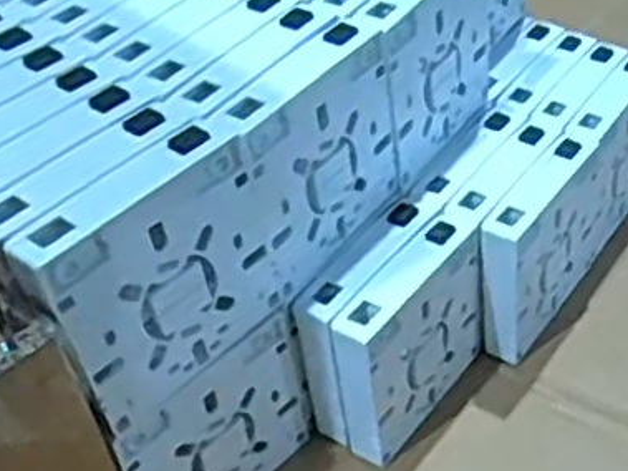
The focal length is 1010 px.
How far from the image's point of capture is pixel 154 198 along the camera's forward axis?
36.8 cm

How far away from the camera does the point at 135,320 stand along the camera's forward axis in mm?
380

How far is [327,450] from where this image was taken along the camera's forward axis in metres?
0.482

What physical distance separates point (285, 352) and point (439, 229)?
87 millimetres

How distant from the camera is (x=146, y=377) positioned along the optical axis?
0.394m

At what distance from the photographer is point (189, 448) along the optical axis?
0.430 meters

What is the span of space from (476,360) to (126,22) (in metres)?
0.226

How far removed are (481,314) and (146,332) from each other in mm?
179

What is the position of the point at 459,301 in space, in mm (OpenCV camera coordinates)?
(69, 31, 479)

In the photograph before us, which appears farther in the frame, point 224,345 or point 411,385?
point 411,385

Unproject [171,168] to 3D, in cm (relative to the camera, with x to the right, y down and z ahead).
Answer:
(-4.8, -2.3, 37.2)

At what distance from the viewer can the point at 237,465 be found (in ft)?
1.507

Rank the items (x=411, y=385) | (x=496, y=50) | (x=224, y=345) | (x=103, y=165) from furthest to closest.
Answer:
(x=496, y=50)
(x=411, y=385)
(x=224, y=345)
(x=103, y=165)

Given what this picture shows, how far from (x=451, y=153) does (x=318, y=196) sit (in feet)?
0.317

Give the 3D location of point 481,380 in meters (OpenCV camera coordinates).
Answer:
(0.083, 0.073, 0.500)

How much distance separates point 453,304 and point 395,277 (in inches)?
1.92

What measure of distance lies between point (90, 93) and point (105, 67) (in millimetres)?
19

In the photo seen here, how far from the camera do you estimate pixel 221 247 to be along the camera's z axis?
39.8 centimetres

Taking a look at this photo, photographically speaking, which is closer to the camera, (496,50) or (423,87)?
(423,87)

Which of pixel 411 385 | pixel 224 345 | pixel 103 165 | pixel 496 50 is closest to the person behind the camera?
pixel 103 165

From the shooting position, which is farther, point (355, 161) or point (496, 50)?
point (496, 50)

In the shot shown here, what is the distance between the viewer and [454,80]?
496 millimetres

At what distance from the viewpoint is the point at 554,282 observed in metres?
0.509
